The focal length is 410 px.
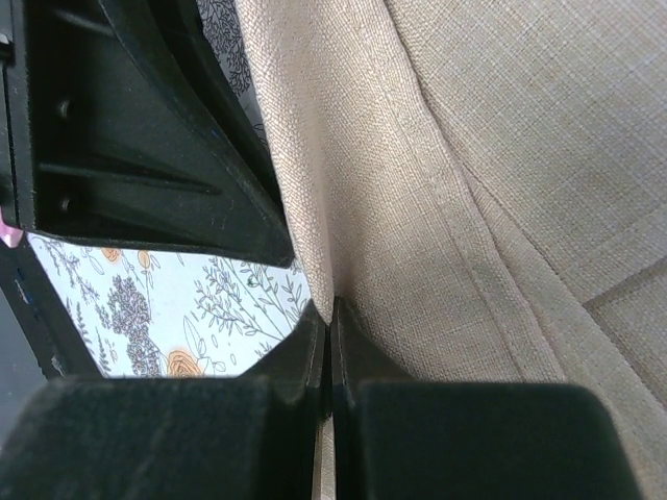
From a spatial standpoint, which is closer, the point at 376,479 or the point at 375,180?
the point at 376,479

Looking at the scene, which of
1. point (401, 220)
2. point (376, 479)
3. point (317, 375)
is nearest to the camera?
point (376, 479)

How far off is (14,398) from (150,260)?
43.3cm

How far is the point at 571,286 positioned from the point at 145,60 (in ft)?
0.428

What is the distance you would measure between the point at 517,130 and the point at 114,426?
0.118 meters

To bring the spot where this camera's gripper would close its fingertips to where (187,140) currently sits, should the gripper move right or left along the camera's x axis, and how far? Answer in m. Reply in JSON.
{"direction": "left", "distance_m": 0.042}

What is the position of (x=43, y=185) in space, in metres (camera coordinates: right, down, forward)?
(-0.083, -0.020, 0.115)

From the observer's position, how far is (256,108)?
0.166 meters

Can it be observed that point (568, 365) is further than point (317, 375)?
Yes

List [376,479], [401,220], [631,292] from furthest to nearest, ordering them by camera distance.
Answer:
[401,220] > [631,292] > [376,479]

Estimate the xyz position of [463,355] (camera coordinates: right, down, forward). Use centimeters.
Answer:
(4.3, 3.3, 13.5)

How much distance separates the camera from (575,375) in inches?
4.65

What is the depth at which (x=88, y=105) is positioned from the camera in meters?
0.115

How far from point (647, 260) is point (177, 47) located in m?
0.146

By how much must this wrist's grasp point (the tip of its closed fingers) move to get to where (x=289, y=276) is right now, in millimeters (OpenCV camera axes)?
(-18, -10, 26)

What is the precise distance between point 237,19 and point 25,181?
10.0cm

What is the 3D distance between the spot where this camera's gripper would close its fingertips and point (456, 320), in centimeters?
4.4

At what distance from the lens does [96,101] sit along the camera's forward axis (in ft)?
0.376

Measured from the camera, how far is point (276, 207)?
13.6 cm

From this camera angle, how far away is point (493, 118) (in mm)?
118

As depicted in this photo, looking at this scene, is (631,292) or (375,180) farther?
(375,180)

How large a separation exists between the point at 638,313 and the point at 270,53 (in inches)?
4.74

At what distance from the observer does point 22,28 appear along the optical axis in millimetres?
93

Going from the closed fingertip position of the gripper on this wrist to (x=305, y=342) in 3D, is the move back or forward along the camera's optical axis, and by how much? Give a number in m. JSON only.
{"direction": "back", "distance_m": 0.050}

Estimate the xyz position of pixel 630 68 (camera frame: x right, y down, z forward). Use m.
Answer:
(0.070, -0.044, 0.095)

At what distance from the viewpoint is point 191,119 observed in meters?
0.115

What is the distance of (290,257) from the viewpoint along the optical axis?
0.147 m
